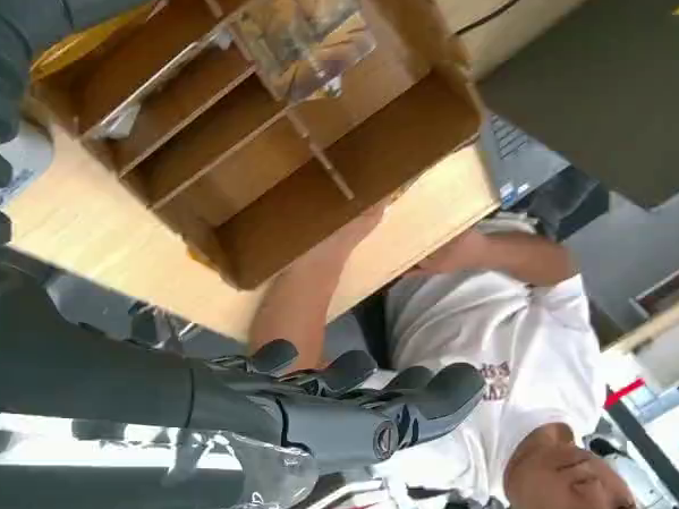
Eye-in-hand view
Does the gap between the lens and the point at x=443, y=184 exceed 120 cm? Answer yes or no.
no
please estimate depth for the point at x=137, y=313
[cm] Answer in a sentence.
The estimated depth of the point at x=137, y=313 from the camera is 172.6 cm.
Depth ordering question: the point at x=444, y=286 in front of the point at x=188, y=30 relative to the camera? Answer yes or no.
no
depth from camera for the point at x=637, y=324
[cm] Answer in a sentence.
The distance between the lens and the point at x=637, y=324 is 234.8 cm.
